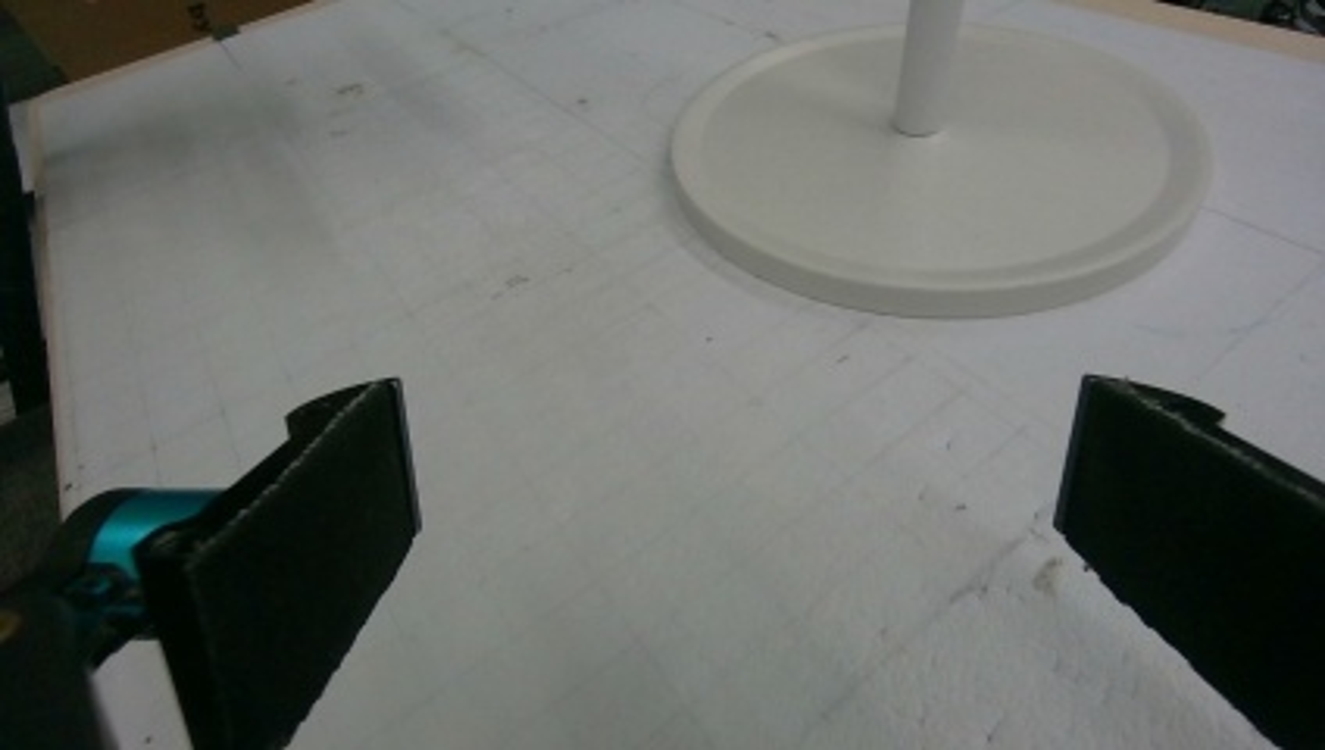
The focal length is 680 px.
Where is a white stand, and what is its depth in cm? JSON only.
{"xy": [992, 207], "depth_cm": 23.8}
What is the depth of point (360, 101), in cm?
39.5
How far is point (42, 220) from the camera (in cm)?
34.8
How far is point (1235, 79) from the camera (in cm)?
29.4
